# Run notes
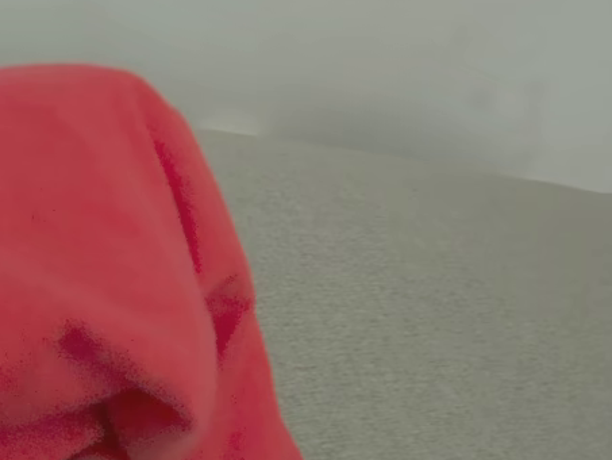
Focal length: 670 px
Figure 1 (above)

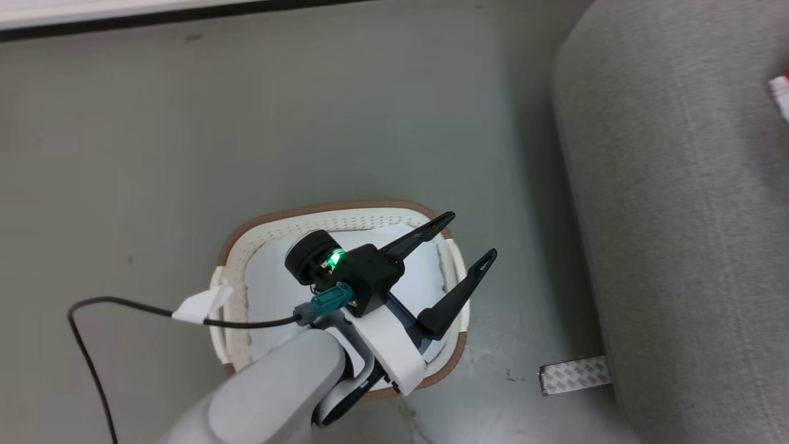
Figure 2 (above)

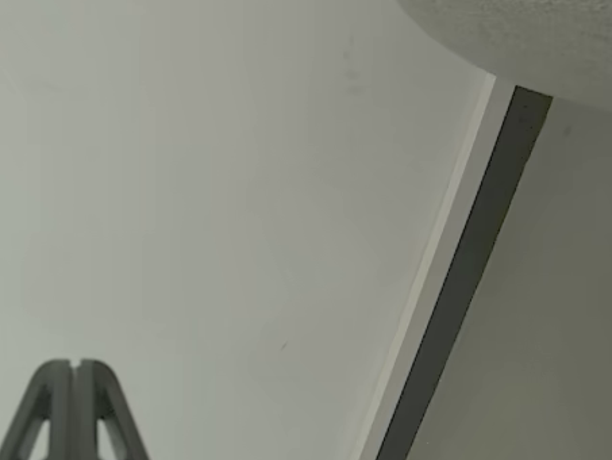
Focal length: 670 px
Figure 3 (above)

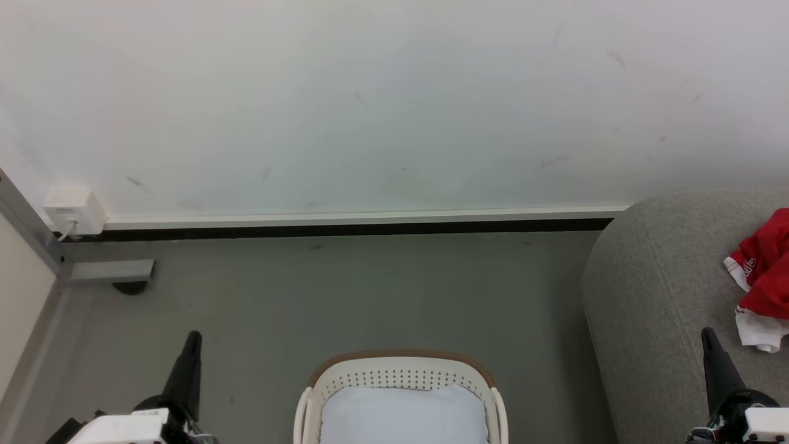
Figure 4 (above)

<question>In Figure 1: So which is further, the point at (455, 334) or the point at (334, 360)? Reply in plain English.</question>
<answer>Of the point at (455, 334) and the point at (334, 360), the one sitting further away is the point at (455, 334).</answer>
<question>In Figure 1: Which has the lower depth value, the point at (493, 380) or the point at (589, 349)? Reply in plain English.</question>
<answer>The nearer to the camera, of the point at (493, 380) and the point at (589, 349), is the point at (493, 380).</answer>
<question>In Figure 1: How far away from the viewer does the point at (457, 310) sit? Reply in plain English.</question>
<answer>The camera is separated from the point at (457, 310) by 317 mm.</answer>
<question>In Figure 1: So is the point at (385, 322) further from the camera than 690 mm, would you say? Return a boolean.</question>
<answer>False</answer>
